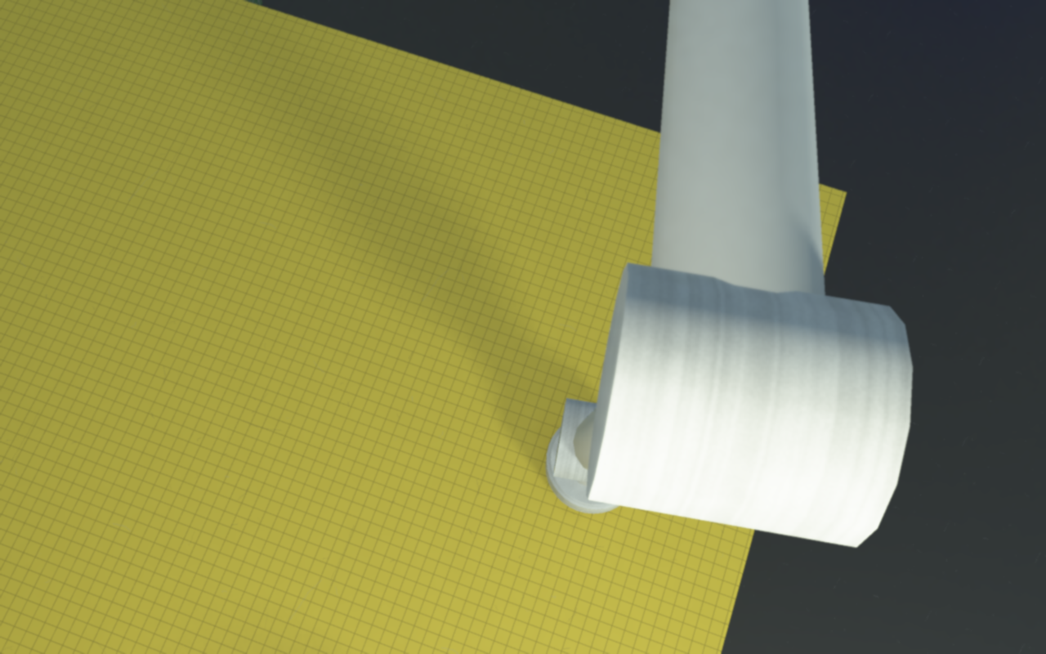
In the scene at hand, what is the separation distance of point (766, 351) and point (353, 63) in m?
0.92

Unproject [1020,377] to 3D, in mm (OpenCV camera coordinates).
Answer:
(867, 88, 1695)

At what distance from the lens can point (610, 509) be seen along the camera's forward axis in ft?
3.02

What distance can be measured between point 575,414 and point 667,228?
20.89 inches

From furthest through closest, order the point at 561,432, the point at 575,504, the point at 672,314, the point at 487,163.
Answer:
the point at 487,163, the point at 575,504, the point at 561,432, the point at 672,314

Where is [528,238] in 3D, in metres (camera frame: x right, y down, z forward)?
(0.006, -0.093, 1.022)

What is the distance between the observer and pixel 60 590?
2.948 feet

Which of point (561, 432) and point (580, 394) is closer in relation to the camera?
point (561, 432)

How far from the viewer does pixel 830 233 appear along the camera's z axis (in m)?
1.03

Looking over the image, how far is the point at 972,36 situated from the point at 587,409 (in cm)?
151.9

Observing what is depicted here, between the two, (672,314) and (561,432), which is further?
(561,432)

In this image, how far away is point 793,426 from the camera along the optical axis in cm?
24.7

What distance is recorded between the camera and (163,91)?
1.07 meters

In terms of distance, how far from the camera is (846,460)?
24.8cm

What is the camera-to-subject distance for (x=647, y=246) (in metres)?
1.02

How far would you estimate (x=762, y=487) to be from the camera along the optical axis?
25.4cm

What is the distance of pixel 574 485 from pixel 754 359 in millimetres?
668

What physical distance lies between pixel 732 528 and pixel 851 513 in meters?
0.70

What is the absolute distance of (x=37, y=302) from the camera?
0.99 metres

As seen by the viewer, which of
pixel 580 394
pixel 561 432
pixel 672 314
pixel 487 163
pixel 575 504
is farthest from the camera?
pixel 487 163

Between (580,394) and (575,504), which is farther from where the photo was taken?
(580,394)

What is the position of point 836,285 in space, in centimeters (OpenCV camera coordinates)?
(56.3, -7.4, 174.4)
